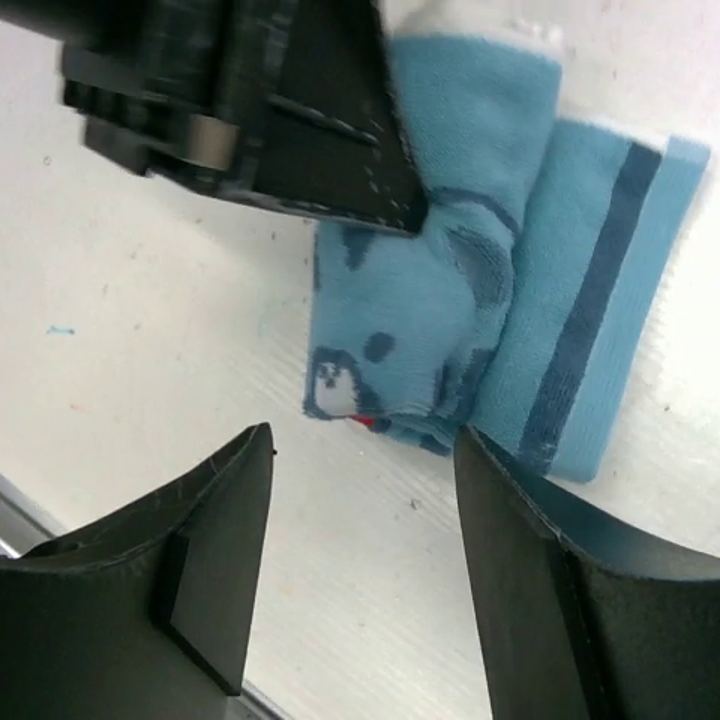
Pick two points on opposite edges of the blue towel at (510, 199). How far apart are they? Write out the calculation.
True span ≈ 13.5 cm
Endpoints: (423, 446), (558, 66)
Span in the image = √((558 - 423)² + (446 - 66)²) = 403 px
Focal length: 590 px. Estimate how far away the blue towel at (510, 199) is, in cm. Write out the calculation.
Depth = focal length × true span / span in the image = 590 × 13.5 / 403 = 19.8 cm
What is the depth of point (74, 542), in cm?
7.7
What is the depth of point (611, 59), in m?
0.211
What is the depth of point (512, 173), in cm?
18.0
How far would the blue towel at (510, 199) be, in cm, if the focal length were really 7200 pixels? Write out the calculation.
Depth = focal length × true span / span in the image = 7200 × 13.5 / 403 = 241.2 cm
